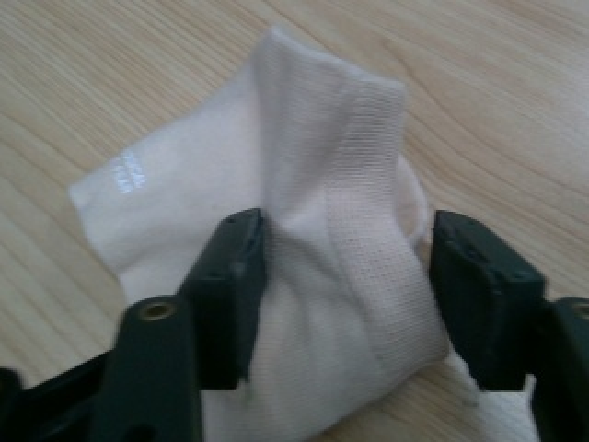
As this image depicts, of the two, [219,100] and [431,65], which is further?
[431,65]

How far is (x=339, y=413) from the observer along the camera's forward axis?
0.082 metres

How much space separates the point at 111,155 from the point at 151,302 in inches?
3.19

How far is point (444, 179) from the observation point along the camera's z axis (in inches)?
4.65

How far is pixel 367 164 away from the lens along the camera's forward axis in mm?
84

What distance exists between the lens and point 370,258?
0.265 feet

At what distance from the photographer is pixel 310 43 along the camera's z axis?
141 mm

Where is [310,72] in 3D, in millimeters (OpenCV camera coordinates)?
(3, -30, 81)

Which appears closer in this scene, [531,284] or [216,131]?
[531,284]

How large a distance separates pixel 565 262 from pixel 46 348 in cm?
14.3

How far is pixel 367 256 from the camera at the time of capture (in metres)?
0.081

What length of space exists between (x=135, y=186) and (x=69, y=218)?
3.7 centimetres

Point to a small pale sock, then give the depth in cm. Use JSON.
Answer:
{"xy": [313, 210], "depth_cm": 8.4}

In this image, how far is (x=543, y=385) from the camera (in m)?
0.062

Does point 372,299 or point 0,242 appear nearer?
point 372,299

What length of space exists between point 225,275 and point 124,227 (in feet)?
0.139

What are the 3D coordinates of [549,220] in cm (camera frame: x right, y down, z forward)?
(7.3, 0.0, 11.1)

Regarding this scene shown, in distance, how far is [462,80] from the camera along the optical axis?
130mm
